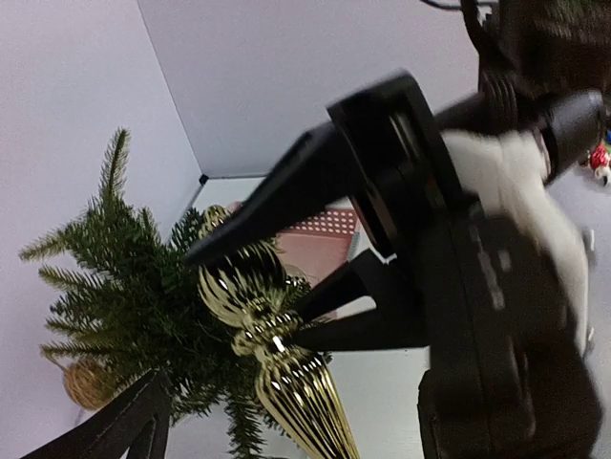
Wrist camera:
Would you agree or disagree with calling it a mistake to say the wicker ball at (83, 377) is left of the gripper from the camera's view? disagree
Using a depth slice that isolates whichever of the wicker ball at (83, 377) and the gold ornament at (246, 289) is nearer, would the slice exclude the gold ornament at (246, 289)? no
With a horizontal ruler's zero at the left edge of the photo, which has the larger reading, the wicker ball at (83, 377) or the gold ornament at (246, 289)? the gold ornament
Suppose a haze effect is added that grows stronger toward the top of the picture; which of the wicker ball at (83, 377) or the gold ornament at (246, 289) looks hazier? the gold ornament
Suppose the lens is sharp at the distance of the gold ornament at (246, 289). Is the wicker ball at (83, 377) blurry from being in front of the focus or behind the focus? behind the focus
